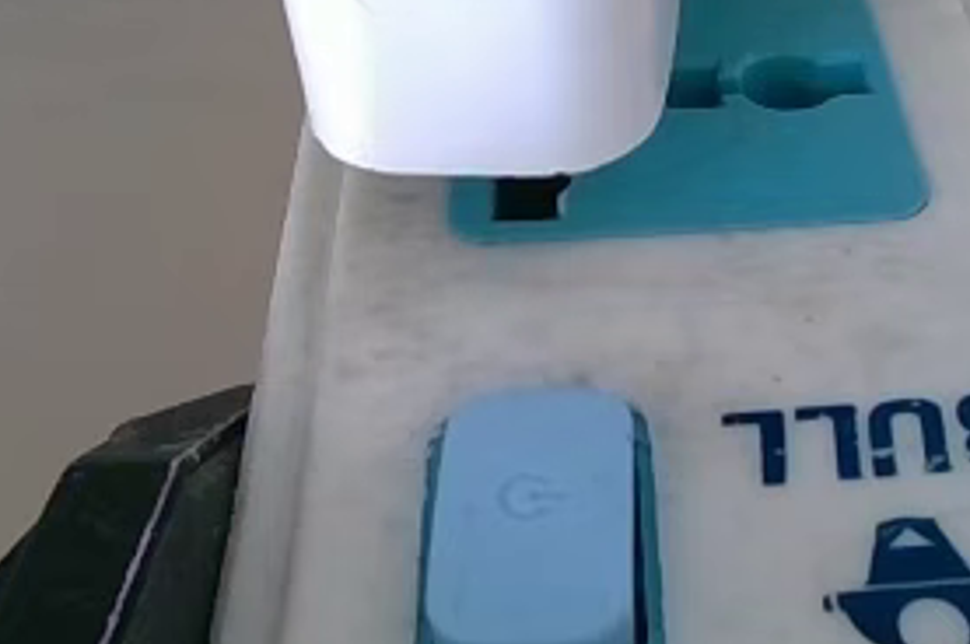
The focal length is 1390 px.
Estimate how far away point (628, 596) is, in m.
0.072
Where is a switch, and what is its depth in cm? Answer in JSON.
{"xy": [534, 516], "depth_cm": 7.5}
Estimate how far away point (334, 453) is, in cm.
8.2
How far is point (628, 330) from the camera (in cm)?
8.6
